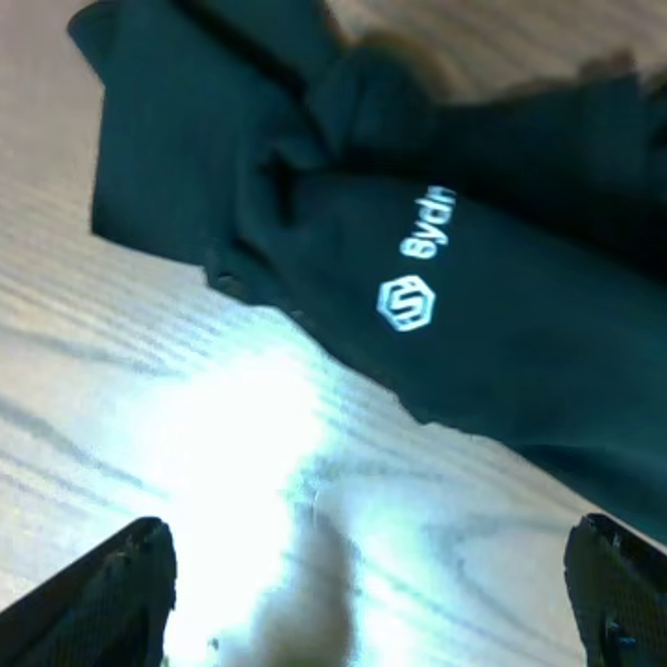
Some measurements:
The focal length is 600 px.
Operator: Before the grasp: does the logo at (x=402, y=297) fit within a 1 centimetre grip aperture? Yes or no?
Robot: No.
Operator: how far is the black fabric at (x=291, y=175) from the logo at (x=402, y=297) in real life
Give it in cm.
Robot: 7.9 centimetres.
